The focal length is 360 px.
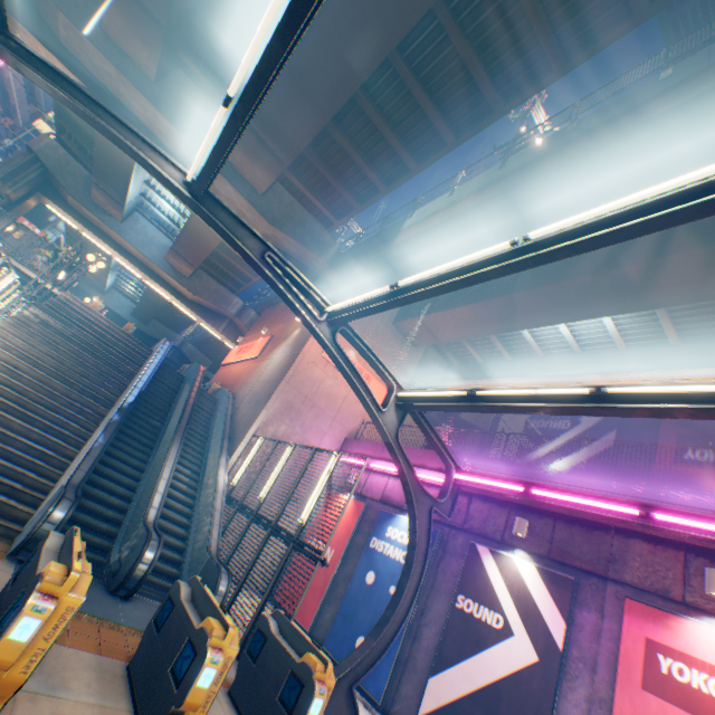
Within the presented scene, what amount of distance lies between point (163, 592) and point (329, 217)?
15812 mm

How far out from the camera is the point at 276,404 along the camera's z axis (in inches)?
604

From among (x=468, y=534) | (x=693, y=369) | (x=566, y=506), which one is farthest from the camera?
(x=693, y=369)

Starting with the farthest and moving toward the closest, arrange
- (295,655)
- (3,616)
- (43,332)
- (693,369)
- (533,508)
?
(693,369) > (43,332) > (533,508) > (295,655) > (3,616)

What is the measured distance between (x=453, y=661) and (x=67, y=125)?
104 ft

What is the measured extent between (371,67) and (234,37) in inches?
253

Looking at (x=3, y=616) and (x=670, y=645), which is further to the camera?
(x=670, y=645)

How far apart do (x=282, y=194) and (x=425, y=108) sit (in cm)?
782

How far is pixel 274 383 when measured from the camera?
52.8 feet

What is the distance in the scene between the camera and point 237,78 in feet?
14.6

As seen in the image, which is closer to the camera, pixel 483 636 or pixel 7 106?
pixel 483 636

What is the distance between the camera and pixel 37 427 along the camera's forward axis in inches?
375

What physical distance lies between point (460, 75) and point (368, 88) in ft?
10.5

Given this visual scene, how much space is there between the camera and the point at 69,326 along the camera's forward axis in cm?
1345

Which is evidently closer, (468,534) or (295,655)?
(295,655)

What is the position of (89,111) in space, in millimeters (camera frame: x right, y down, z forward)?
(-4295, -3954, 5738)

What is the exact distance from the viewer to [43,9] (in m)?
12.9

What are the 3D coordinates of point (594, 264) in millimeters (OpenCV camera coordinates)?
(8197, -3221, 12344)

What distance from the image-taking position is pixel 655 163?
34.2 feet

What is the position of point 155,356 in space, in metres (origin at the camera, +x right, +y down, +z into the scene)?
(-8.49, -0.02, 15.05)

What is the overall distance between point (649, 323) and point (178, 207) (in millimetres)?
26113

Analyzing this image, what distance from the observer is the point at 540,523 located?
898cm

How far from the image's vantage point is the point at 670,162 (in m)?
10.2
